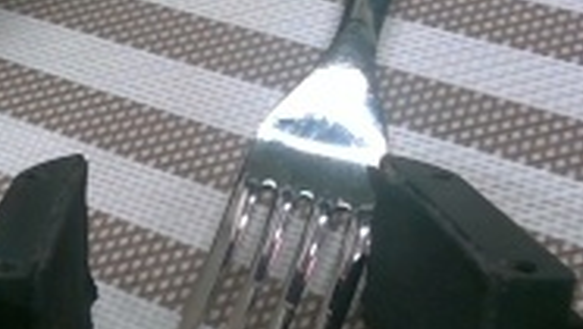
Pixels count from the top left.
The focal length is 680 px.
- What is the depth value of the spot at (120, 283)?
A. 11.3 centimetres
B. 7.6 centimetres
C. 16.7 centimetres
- A.
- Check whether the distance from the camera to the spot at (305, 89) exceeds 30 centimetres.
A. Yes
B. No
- B.
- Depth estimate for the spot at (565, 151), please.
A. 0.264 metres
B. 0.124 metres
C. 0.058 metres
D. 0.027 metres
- B.
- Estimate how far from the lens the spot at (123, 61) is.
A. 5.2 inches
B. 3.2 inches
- A.
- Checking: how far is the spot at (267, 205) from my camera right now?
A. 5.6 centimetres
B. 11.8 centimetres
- B.
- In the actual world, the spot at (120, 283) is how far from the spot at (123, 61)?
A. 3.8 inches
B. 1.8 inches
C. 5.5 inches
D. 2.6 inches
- B.
